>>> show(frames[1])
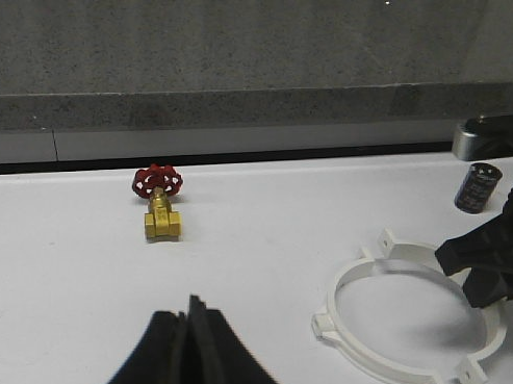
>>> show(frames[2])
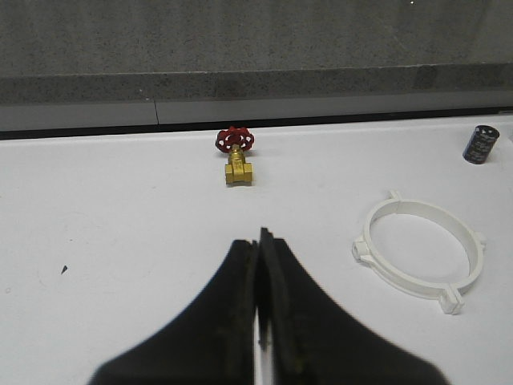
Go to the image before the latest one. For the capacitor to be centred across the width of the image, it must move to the left.
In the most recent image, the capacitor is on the right.
